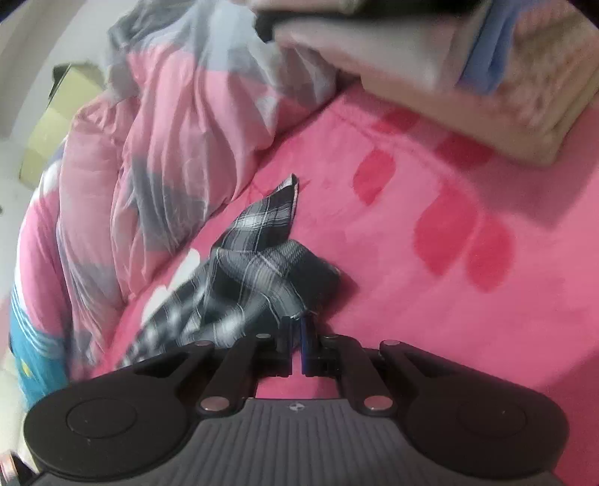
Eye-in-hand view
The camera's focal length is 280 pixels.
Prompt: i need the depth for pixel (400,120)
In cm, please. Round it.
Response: 22 centimeters

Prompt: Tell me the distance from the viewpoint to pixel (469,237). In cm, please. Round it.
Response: 13 centimeters

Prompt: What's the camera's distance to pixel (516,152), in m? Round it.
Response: 0.11 meters

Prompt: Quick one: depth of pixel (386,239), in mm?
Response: 171 millimeters

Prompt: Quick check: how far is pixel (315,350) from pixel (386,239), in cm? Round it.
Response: 10 centimeters

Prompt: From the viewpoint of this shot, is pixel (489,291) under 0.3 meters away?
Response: yes

